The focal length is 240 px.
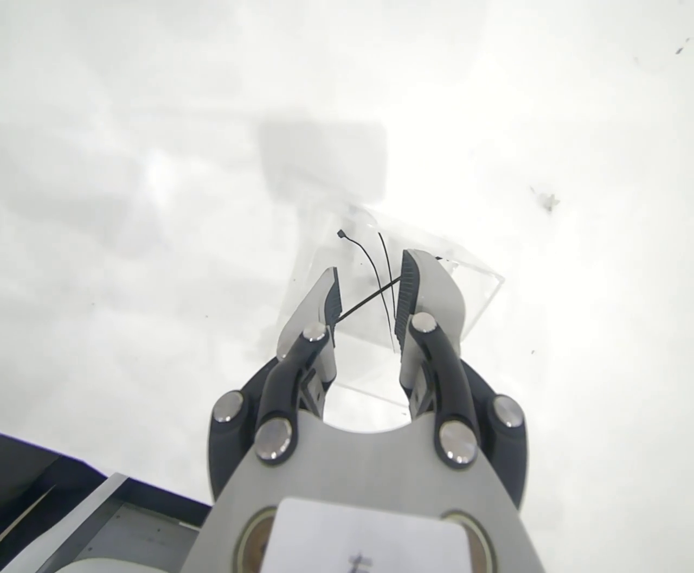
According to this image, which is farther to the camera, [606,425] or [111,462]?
[111,462]

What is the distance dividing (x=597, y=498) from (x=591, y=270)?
25.9 cm

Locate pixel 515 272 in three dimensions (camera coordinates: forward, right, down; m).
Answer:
(0.155, 0.096, 0.003)

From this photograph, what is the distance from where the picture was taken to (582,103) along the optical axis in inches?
4.79

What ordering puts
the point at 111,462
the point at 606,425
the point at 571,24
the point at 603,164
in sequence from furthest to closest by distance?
the point at 111,462, the point at 606,425, the point at 603,164, the point at 571,24

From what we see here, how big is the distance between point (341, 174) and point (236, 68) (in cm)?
7.0

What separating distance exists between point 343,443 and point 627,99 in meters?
0.197

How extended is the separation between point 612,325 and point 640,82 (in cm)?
14.5

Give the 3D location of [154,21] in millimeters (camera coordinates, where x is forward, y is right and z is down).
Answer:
(112, -100, -115)

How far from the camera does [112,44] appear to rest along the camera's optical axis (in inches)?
4.52

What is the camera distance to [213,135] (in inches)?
5.07

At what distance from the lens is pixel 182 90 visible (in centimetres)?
12.2

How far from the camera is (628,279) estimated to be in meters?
0.155

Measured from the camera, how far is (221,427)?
0.066 meters

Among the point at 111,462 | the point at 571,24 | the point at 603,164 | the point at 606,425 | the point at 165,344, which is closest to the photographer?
the point at 571,24

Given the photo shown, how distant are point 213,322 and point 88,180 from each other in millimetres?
106

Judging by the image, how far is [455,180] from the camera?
136mm

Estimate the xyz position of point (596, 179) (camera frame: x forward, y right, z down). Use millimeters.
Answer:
(134, 127, -49)

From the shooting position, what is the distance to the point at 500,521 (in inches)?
1.89

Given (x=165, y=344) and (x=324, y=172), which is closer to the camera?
(x=324, y=172)

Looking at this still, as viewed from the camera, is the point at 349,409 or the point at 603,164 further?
the point at 349,409

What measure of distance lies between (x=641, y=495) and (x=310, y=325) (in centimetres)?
38.8

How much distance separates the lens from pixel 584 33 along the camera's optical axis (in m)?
0.112
